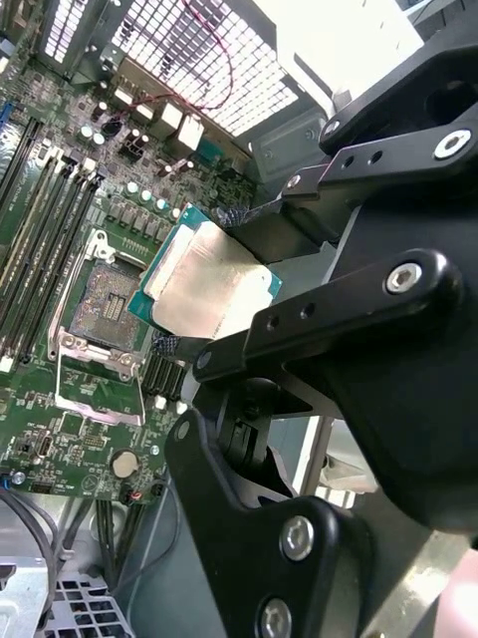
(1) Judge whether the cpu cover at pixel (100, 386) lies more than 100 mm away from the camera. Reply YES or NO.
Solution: YES
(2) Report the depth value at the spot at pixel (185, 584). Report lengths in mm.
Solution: About 269 mm
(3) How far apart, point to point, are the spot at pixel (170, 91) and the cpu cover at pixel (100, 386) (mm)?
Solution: About 229 mm
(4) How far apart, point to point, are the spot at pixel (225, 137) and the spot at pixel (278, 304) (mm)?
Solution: About 280 mm
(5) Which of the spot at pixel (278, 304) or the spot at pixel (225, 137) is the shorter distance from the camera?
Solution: The spot at pixel (278, 304)
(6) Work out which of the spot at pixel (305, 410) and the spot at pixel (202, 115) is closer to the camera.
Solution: The spot at pixel (305, 410)
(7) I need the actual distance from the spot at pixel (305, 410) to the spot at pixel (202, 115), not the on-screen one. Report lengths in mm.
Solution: About 274 mm
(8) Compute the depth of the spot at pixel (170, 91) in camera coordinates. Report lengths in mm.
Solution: About 292 mm
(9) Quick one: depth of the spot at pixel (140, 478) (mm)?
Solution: About 321 mm
